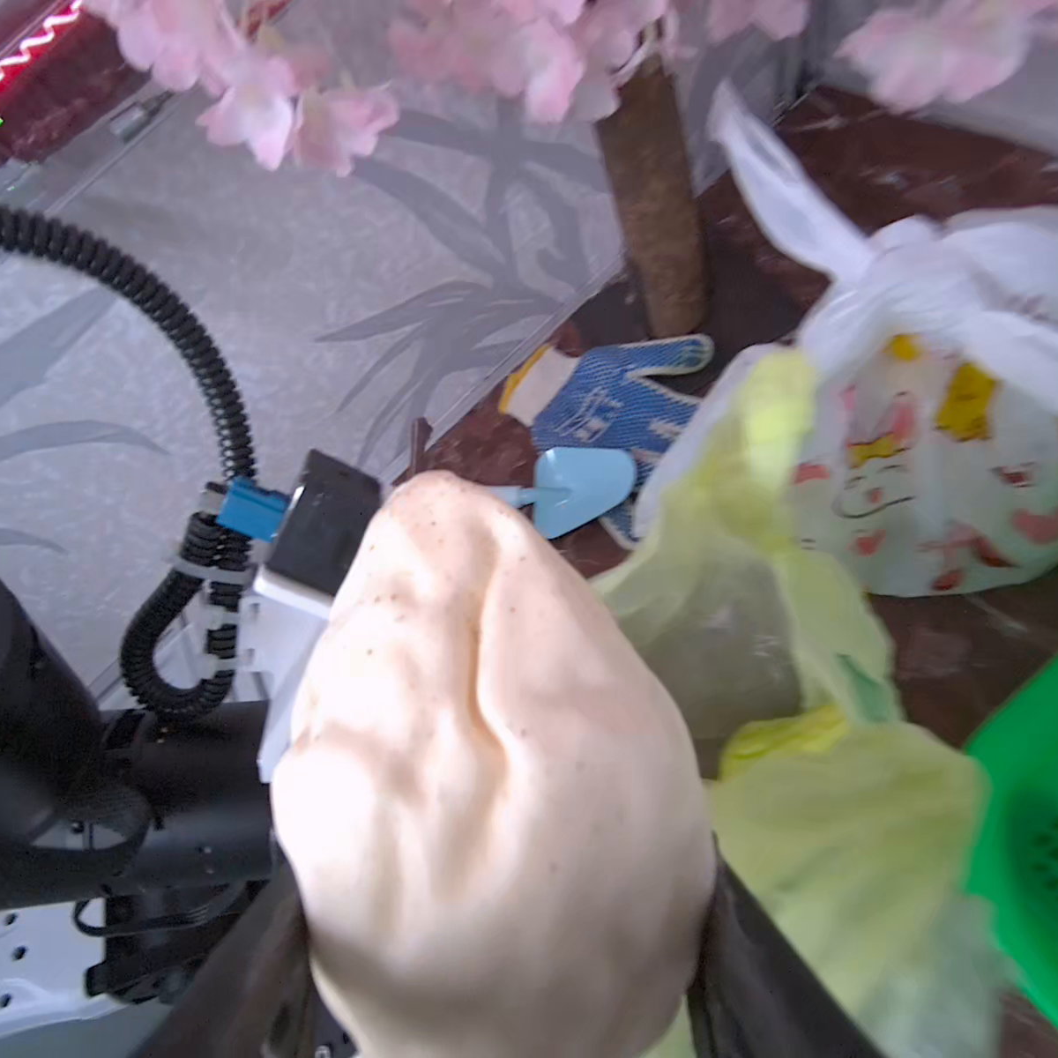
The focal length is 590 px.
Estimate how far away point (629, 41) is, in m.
0.26
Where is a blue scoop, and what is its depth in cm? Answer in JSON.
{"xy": [578, 487], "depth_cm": 46.9}
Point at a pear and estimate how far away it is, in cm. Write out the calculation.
Position in the image: (490, 733)
Edges: (279, 764), (696, 764)
Span in pixels = 696 − 279 = 417 px
Actual span ≈ 5.8 cm
Distance from the camera = focal length × actual span ÷ span in pixels = 590 × 5.8 ÷ 417 = 8.2 cm
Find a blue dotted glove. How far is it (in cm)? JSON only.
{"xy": [609, 403], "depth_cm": 49.4}
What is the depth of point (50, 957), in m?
0.29
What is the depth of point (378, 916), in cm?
7.3
